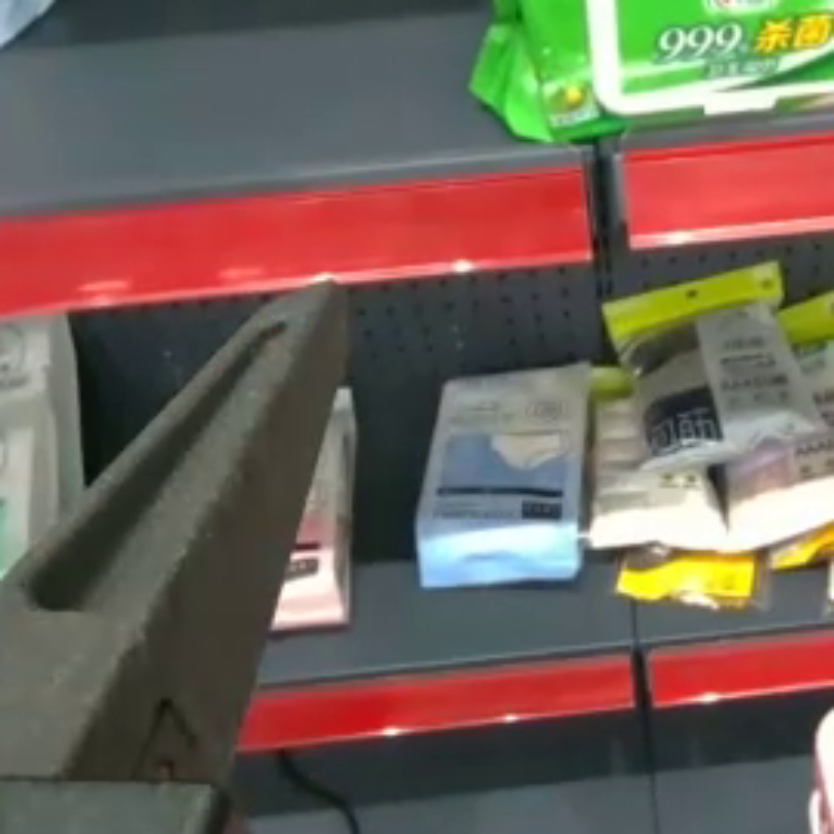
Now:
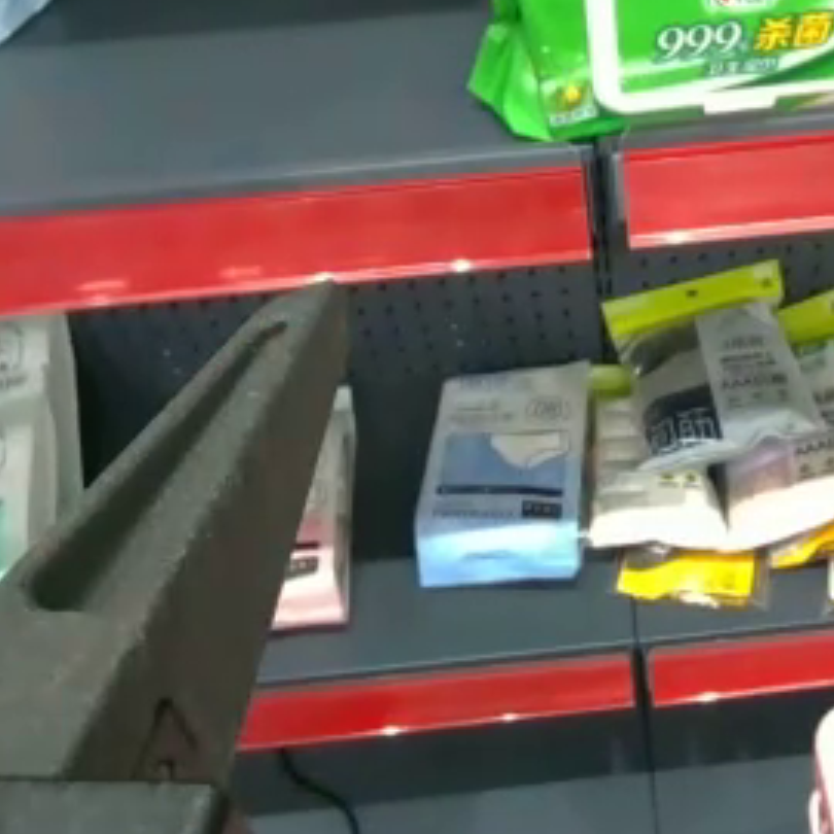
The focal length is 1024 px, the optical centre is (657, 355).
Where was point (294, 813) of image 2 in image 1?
[295, 814]
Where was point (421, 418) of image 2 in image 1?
[422, 419]
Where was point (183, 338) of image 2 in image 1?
[185, 339]
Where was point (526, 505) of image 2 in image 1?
[526, 505]
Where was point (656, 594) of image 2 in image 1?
[656, 595]
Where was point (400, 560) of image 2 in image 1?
[400, 561]
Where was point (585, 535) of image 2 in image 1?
[585, 536]
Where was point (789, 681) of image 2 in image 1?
[792, 681]
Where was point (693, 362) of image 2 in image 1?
[693, 363]
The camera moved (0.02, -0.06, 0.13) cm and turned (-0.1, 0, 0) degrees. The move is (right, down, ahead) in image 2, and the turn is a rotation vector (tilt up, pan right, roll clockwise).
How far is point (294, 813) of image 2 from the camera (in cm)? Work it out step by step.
Match in image 1: (295, 814)
Lens distortion: small
With the camera's turn undone = (295, 814) rotated by (0.1, 0, 0) degrees = (295, 812)
Disparity in x = 295 - 294 = 1 px, too small to triangulate
Depth ~ 104.1 cm
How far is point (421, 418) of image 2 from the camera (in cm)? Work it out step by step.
Match in image 1: (422, 419)
Lens distortion: small
With the camera's turn undone = (422, 419) rotated by (0.1, 0, 0) degrees = (422, 417)
Disparity in x = 422 - 421 = 1 px, too small to triangulate
Depth ~ 87.5 cm
